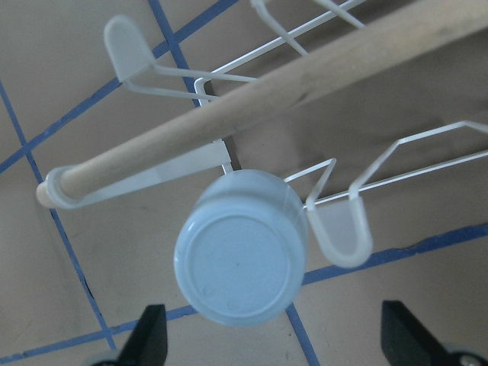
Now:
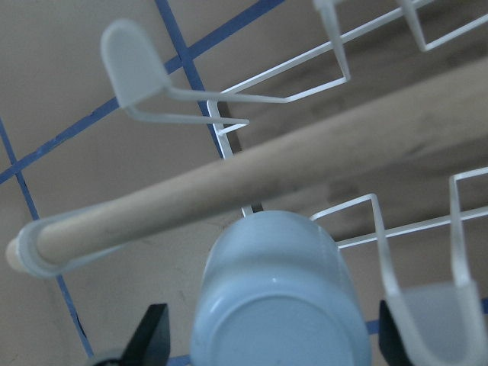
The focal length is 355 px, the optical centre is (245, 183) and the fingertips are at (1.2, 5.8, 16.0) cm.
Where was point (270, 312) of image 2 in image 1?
[231, 228]
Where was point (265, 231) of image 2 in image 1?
[237, 179]
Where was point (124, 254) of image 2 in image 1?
[125, 220]
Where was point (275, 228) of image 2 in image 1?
[243, 176]
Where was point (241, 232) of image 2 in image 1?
[219, 182]
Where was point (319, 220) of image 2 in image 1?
[290, 183]
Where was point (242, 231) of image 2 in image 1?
[220, 181]
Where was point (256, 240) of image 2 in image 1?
[229, 184]
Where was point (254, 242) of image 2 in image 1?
[226, 186]
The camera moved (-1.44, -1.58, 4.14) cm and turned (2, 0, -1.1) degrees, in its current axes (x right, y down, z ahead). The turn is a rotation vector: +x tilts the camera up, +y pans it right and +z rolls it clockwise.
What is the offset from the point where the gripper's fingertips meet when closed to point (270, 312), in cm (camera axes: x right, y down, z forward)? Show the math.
Match in image 1: (231, 228)
Lens distortion: small
Corrected for the turn = (231, 228) rotated by (-2, 0, 1.1) degrees = (230, 240)
Disparity in y = 240 - 312 = -72 px
Pixels from centre = 240 - 183 = 57 px
Depth = (focal length · move down - pixels from centre · move ahead) / disparity = (355 · (-1.58) - 57 · 4.14) / (-72) = (-560.9 - 235.98) / (-72) = -796.88 / (-72) = 11.1 cm
Right of the camera = (x - centre x) · depth / focal length = (270 - 245) · 11.1 / 355 = 0.8 cm
Down from the camera = (y - centre y) · depth / focal length = (312 - 183) · 11.1 / 355 = 4.0 cm
From the fingertips = (right, down, depth) - fingertips = (0.8, 4.0, 11.1) - (1.2, 5.8, 16.0) = (-0.4, -1.8, -4.9) cm
Between the fingers? no
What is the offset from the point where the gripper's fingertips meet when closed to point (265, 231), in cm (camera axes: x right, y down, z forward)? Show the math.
Match in image 1: (237, 179)
Lens distortion: small
Corrected for the turn = (237, 179) rotated by (-2, 0, 1.1) degrees = (237, 191)
Disparity in y = 191 - 231 = -40 px
Pixels from centre = 191 - 183 = 8 px
Depth = (focal length · move down - pixels from centre · move ahead) / disparity = (355 · (-1.58) - 8 · 4.14) / (-40) = (-560.9 - 33.12) / (-40) = -594.02 / (-40) = 14.9 cm
Right of the camera = (x - centre x) · depth / focal length = (265 - 245) · 14.9 / 355 = 0.8 cm
Down from the camera = (y - centre y) · depth / focal length = (231 - 183) · 14.9 / 355 = 2.0 cm
From the fingertips = (right, down, depth) - fingertips = (0.8, 2.0, 14.9) - (1.2, 5.8, 16.0) = (-0.4, -3.8, -1.1) cm
Between the fingers? no
